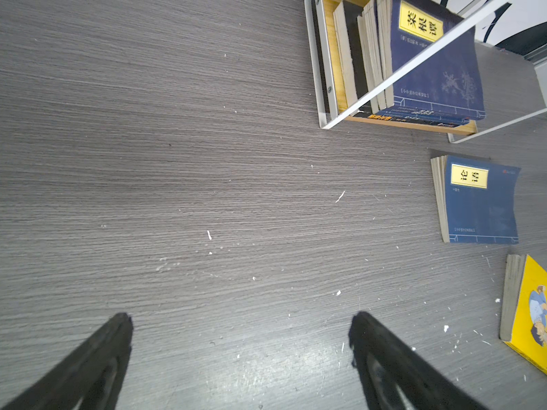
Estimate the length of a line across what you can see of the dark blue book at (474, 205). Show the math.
Real size: about 13.1 cm
Edges: (474, 243), (475, 160)
Size in pixels = sqrt((475 - 474)^2 + (243 - 160)^2) = 83 px
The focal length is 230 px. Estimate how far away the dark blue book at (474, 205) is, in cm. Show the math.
Depth = focal length * real size / size in pixels = 230 * 13.1 / 83 = 36.3 cm
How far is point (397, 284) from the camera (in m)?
0.318
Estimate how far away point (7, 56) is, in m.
0.216
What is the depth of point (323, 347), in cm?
26.5
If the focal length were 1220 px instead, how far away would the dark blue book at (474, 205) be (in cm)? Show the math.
Depth = focal length * real size / size in pixels = 1220 * 13.1 / 83 = 192.6 cm
